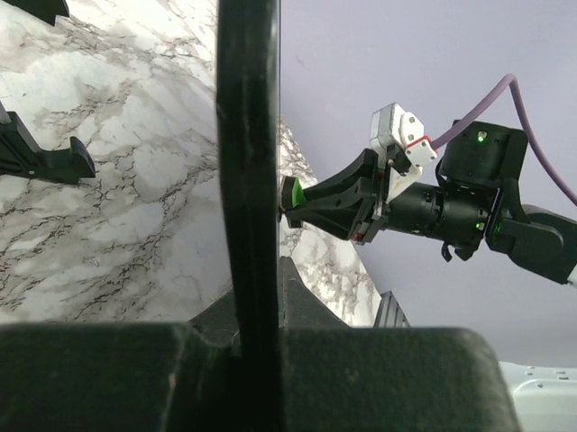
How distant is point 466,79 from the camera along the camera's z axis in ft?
1.914

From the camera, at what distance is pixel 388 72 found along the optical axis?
62.0 centimetres

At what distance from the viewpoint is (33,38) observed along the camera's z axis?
0.265 metres

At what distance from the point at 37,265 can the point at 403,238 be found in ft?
1.988

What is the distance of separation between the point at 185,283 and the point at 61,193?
0.110m

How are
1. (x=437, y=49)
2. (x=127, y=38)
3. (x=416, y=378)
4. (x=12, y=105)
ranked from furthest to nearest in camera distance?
(x=437, y=49), (x=127, y=38), (x=12, y=105), (x=416, y=378)

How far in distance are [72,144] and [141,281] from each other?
102mm

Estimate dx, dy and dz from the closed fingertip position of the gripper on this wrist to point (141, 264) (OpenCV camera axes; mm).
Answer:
(-103, 14, 110)

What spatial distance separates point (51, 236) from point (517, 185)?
385mm

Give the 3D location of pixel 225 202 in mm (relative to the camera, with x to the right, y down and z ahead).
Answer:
(-9, -3, 51)

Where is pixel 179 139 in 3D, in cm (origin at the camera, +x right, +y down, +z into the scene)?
(-11.5, -8.3, 36.3)

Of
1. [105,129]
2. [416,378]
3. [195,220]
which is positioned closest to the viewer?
[416,378]

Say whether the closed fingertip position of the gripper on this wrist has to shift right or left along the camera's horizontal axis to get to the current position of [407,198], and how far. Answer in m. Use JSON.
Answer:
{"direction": "right", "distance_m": 0.124}

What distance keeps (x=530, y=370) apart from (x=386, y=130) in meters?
0.319

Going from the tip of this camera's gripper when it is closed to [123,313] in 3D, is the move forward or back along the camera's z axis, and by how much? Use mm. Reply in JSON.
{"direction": "forward", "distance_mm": 81}

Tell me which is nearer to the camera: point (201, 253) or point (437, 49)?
point (201, 253)

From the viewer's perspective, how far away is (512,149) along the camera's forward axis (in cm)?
33.4

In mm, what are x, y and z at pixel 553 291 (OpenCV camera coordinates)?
(463, 125, 616)

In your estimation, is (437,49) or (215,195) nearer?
(215,195)

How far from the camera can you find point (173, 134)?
35.9 cm

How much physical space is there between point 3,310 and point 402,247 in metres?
0.628

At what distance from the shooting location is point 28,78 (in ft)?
0.805

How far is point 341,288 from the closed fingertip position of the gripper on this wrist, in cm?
41.4

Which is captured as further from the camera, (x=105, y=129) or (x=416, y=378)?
(x=105, y=129)

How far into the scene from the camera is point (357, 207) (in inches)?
13.77

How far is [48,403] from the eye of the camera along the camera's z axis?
0.098ft

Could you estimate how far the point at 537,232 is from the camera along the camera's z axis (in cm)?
32.5
